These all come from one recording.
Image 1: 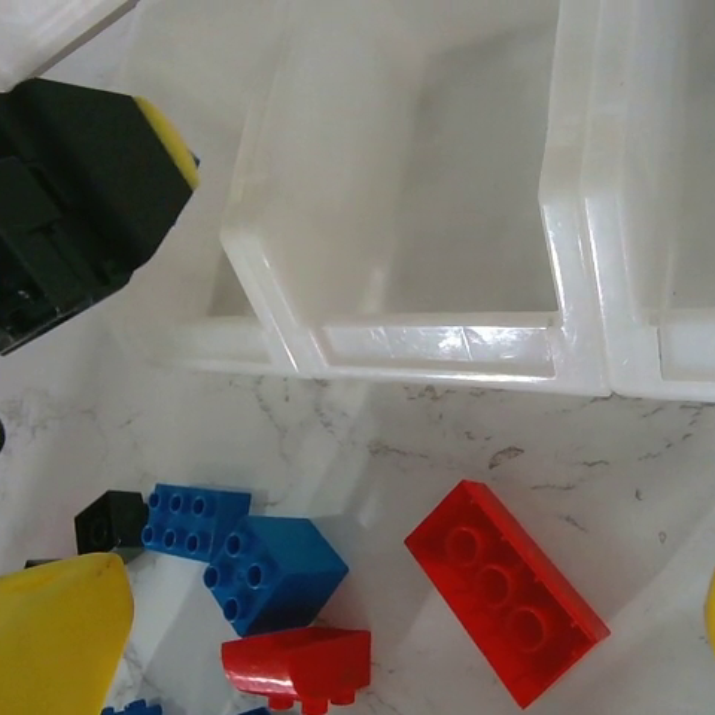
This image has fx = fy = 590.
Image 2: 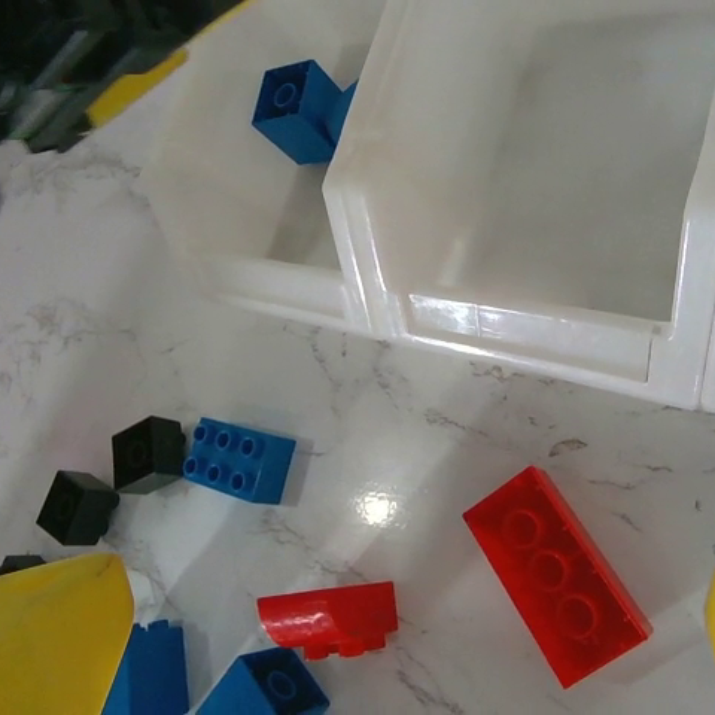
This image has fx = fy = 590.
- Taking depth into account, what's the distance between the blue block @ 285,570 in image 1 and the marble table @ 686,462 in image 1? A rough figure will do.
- around 14cm
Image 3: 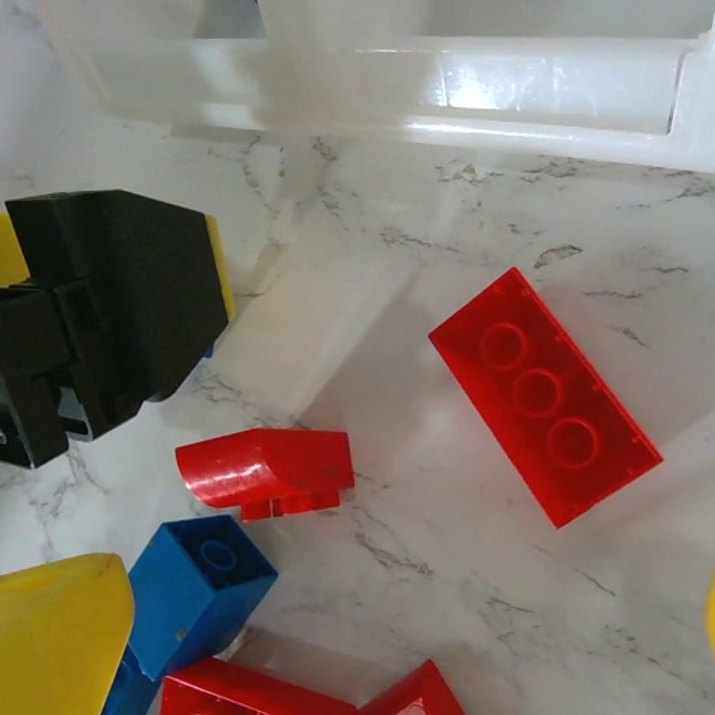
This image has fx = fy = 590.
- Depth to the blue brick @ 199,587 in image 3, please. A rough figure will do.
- around 18cm
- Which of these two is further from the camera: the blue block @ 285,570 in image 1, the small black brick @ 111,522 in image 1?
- the small black brick
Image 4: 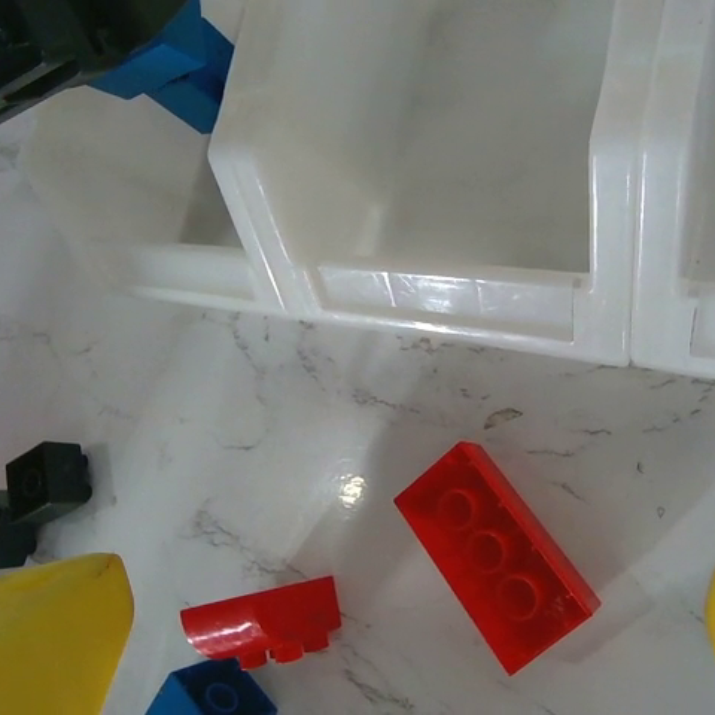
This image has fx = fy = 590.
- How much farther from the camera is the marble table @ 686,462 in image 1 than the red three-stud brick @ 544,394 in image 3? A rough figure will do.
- 3cm
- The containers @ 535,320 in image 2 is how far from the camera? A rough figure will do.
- around 20cm
